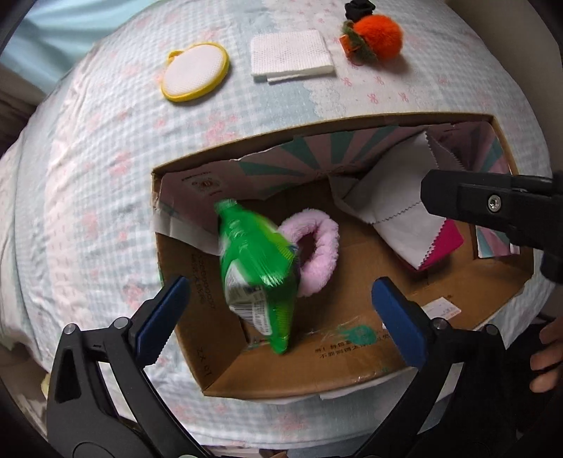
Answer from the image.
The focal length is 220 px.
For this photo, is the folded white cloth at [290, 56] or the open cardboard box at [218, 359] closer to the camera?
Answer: The open cardboard box.
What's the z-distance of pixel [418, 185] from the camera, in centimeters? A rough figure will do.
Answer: 16 centimeters.
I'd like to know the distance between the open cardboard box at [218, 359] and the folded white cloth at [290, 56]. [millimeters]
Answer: 349 millimeters.
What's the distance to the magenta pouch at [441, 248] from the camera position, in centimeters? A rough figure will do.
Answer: 16 centimeters.
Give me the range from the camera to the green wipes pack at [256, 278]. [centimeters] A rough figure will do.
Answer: 13 centimeters.
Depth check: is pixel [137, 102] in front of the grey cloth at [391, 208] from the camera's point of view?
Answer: Nope.
